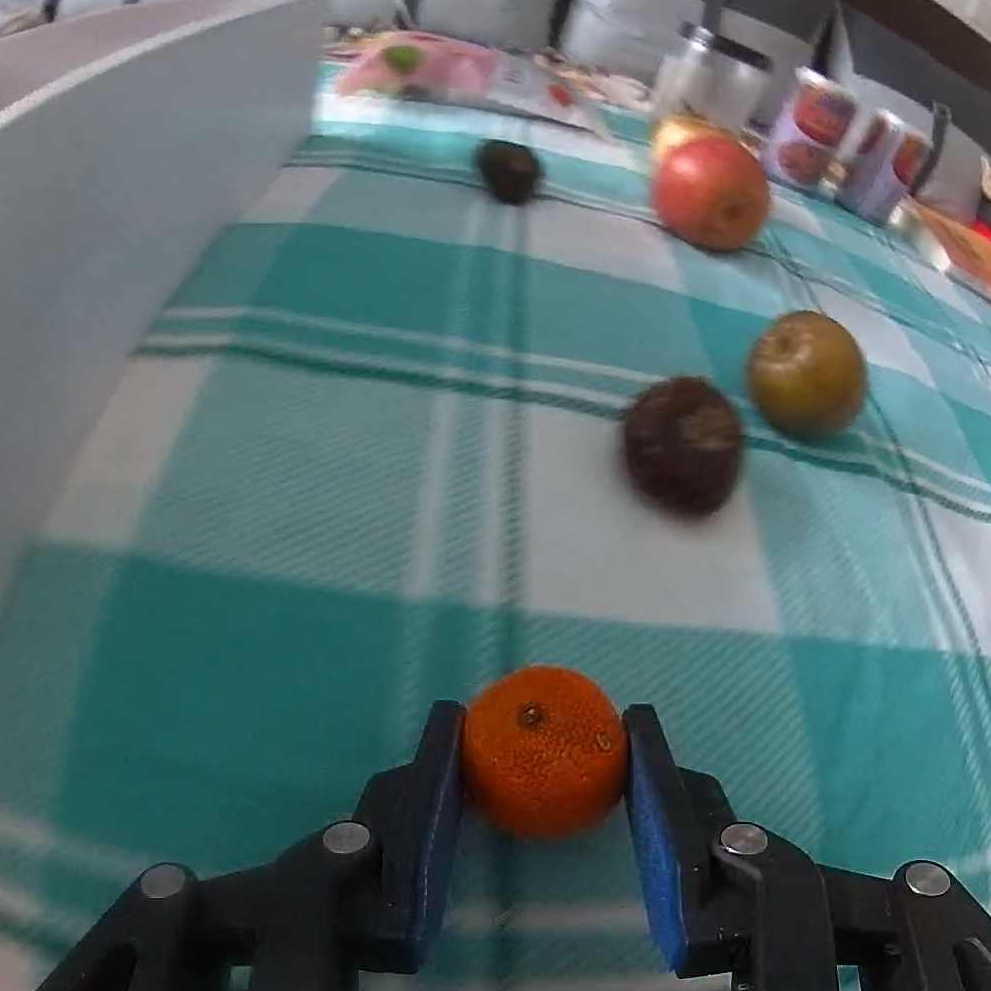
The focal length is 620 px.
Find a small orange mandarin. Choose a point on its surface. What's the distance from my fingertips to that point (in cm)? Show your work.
Where the fingertips would meet: at (538, 725), depth ≈ 13.1 cm
Small orange mandarin: at (543, 752), depth ≈ 10.3 cm
Ahead = object depth − fingertip depth = 10.3 − 13.1 = -2.8 cm
Right of the fingertips ≈ 0.1 cm
Down from the fingertips ≈ -0.2 cm
Total distance = √(ahead² + right² + down²) = √((-2.8)² + 0.1² + (-0.2)²) = 2.8 cm
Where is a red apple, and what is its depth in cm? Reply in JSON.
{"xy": [711, 179], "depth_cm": 26.7}
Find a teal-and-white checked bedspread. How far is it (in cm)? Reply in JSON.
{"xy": [348, 522], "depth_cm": 15.3}
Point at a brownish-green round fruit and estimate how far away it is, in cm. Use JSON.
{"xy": [806, 374], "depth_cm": 19.6}
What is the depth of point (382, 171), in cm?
27.7
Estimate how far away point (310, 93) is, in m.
0.261
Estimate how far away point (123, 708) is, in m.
0.111
